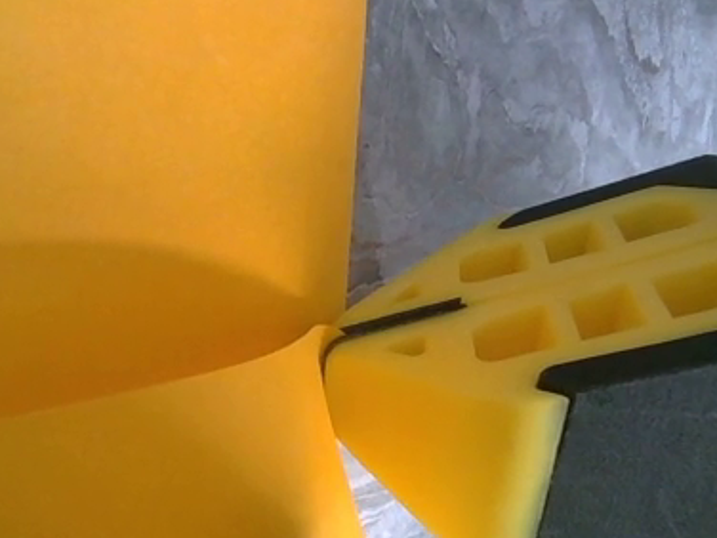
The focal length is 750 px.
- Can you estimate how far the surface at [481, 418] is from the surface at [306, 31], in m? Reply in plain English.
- The real-world distance between the surface at [306, 31] and the surface at [481, 418] is approximately 0.056 m.
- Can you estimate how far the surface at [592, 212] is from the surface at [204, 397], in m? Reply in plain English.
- The real-world distance between the surface at [204, 397] and the surface at [592, 212] is approximately 0.066 m.
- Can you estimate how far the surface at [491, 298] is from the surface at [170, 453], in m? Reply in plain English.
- The real-world distance between the surface at [170, 453] and the surface at [491, 298] is approximately 0.049 m.
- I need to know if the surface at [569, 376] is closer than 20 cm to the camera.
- yep
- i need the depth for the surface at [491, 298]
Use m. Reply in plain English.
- In camera coordinates, the surface at [491, 298] has a depth of 0.108 m.
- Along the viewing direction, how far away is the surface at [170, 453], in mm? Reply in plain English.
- The camera is separated from the surface at [170, 453] by 93 mm.
